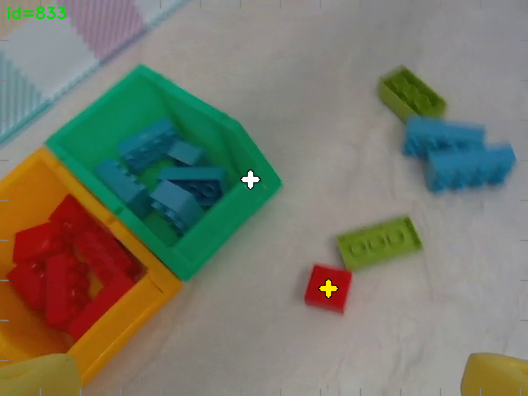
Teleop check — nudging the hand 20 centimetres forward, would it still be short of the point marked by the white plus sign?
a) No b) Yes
b)
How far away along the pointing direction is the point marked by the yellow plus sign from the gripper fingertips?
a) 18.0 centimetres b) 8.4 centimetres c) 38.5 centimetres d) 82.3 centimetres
a)
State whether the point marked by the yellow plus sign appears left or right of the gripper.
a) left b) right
b)
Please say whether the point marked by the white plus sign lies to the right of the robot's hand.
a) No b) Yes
a)
